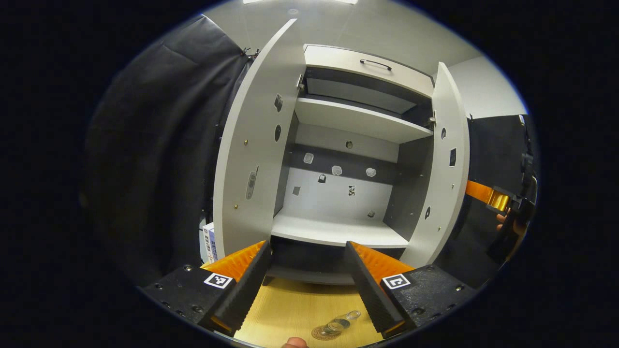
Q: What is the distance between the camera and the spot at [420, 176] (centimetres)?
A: 43.4
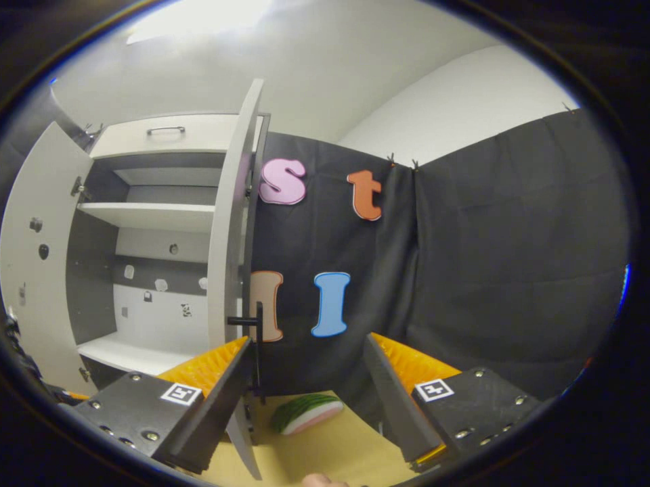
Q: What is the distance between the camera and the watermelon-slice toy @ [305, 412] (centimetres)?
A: 57.2
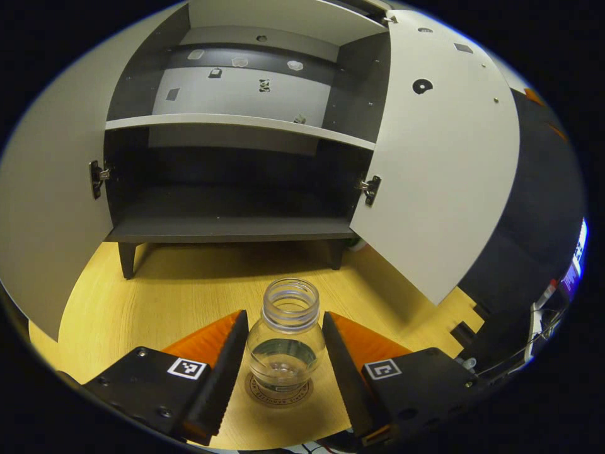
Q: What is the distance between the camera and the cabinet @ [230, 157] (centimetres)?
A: 48.3
